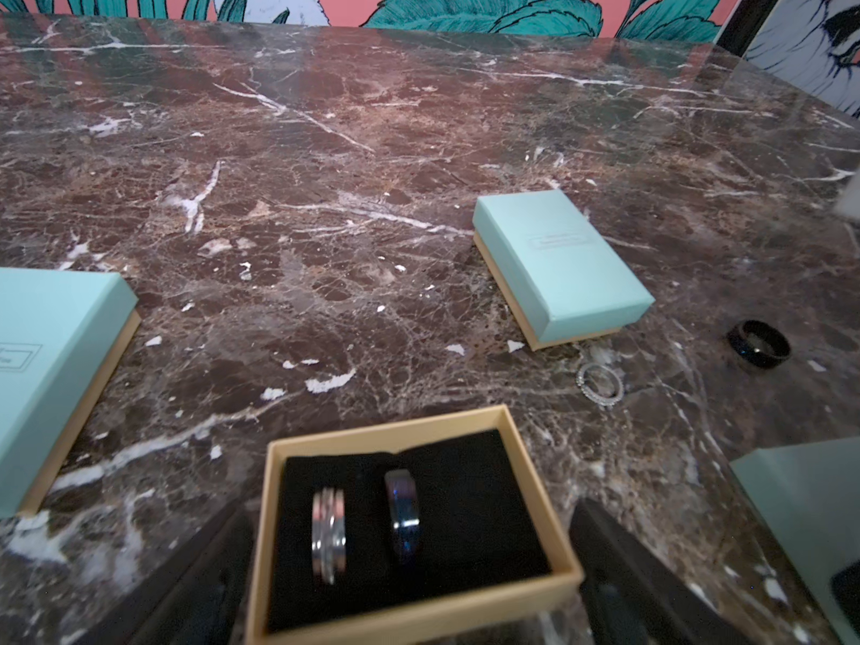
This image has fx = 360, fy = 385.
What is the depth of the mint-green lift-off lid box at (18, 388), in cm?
12.6
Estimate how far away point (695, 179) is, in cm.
28.0
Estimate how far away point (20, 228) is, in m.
0.194
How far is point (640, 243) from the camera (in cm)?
22.6
